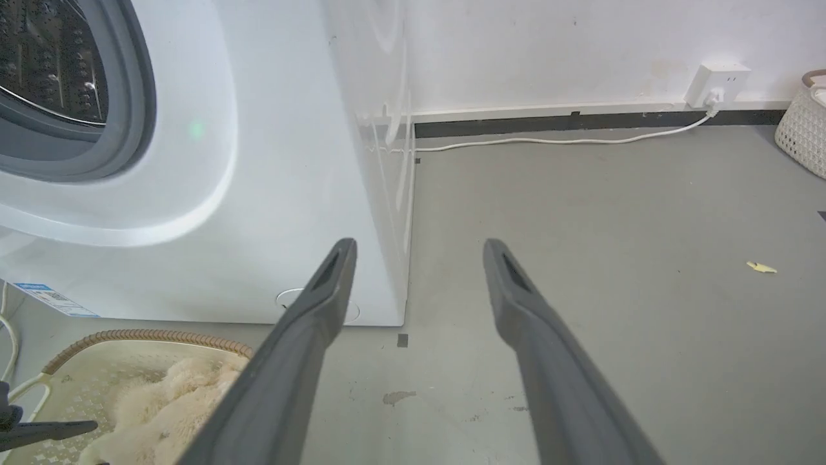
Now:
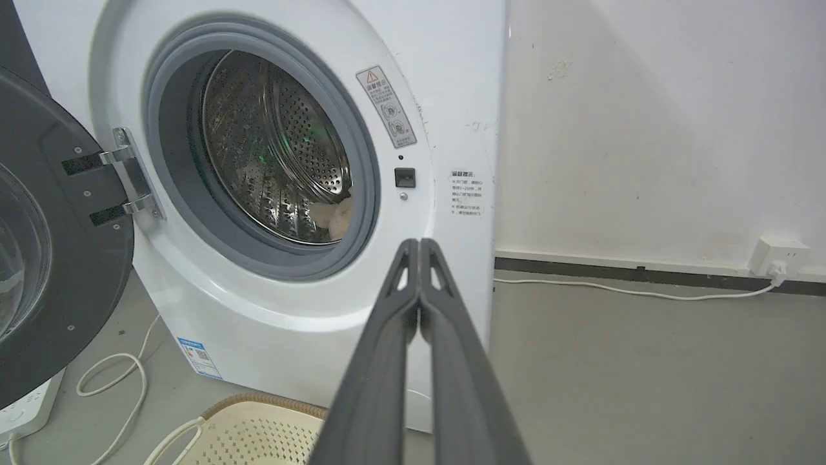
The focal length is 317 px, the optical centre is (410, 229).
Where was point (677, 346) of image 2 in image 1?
[608, 192]
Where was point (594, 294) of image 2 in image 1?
[525, 150]
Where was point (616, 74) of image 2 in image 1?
out of view
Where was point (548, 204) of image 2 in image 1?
[471, 43]
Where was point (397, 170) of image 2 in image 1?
out of view
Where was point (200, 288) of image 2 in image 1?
out of view
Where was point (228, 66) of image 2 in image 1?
out of view
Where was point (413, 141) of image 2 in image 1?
out of view
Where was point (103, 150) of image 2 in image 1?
out of view
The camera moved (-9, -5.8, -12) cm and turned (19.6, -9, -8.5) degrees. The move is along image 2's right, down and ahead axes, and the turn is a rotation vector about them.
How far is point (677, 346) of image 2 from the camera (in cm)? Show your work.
In image 1: (608, 192)
Lens distortion: too large to triangulate
Estimated depth ≈ 67.8 cm
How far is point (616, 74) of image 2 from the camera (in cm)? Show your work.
In image 1: out of view, so can't triangulate
Estimated depth ≈ 67.5 cm
